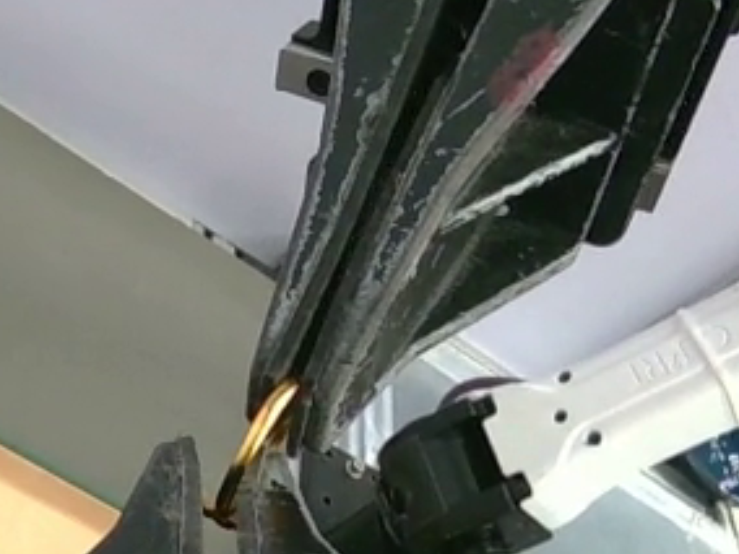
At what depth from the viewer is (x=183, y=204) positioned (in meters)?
0.801

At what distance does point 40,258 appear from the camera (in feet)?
1.984

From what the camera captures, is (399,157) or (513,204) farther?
(513,204)

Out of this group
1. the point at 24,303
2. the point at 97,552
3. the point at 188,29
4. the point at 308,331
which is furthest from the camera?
the point at 188,29

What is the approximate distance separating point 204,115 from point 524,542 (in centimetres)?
39.4

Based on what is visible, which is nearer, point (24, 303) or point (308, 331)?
point (308, 331)

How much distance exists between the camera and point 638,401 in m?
0.510

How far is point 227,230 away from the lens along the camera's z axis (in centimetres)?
82.0

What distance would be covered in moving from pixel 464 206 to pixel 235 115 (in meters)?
0.617

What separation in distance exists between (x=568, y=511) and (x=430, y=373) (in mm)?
332

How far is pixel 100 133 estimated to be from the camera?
2.487ft

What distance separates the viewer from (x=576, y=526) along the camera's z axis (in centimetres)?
85.3

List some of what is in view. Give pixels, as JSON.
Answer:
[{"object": "gold ring", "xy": [264, 427]}]

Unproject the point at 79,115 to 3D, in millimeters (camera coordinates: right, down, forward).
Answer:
(-218, -121, 748)

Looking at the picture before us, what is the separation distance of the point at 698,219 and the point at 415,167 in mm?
758

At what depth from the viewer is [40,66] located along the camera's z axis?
721 millimetres

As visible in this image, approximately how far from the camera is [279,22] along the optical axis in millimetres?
709

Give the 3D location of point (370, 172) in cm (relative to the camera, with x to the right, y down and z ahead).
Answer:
(0.0, -1.5, 14.6)
